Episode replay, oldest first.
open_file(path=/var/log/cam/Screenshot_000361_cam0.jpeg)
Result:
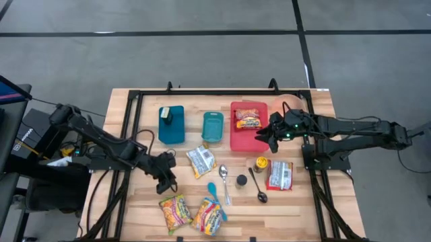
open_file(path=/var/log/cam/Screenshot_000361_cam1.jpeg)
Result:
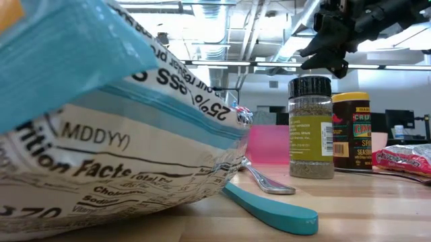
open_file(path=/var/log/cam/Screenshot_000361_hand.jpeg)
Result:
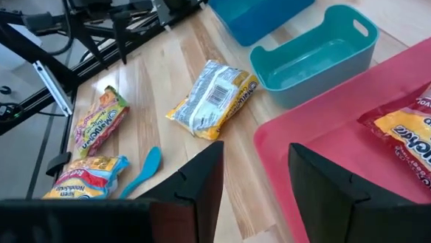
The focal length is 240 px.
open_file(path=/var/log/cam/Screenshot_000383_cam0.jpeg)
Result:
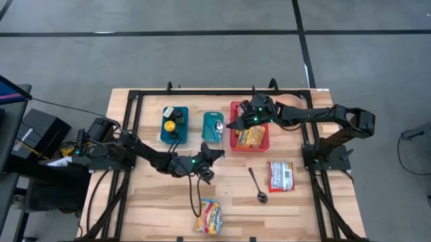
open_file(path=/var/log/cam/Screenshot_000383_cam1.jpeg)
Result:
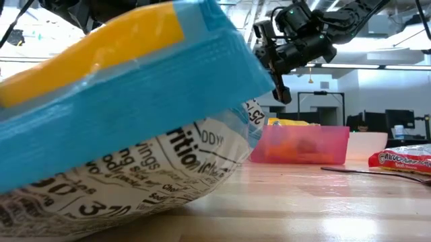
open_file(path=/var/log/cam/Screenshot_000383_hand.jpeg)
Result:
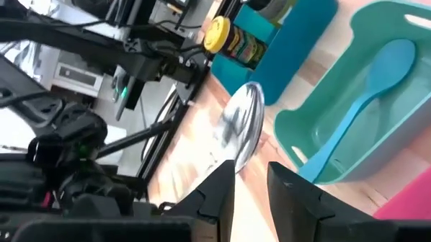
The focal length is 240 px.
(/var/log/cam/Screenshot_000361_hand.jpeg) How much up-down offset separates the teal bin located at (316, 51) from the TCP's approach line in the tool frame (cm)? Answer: up by 1.2
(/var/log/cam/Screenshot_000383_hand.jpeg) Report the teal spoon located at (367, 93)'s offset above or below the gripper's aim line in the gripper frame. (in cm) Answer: up by 1.1
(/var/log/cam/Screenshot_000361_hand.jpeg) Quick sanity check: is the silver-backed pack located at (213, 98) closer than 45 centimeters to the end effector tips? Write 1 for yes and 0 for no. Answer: 1
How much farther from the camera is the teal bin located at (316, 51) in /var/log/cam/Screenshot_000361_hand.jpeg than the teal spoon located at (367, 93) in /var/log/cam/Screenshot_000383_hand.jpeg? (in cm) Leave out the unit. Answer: 15.8
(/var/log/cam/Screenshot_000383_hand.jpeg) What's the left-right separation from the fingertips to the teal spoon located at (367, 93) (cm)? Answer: right by 11.7
